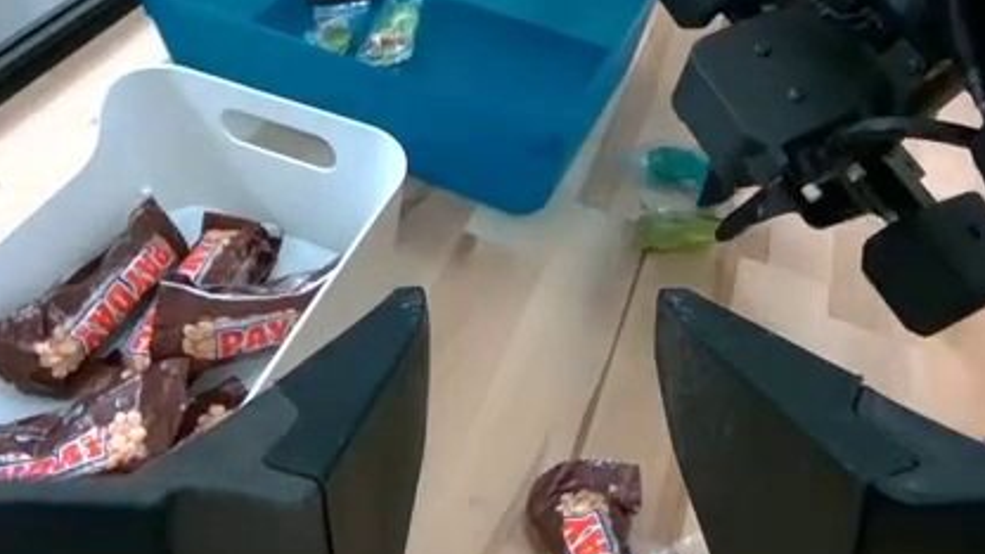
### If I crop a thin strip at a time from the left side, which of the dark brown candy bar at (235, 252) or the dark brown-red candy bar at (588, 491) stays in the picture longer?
The dark brown-red candy bar.

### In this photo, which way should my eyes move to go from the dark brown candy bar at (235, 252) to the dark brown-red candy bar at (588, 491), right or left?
Right.

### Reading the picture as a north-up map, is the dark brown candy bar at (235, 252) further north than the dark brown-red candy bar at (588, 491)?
Yes.

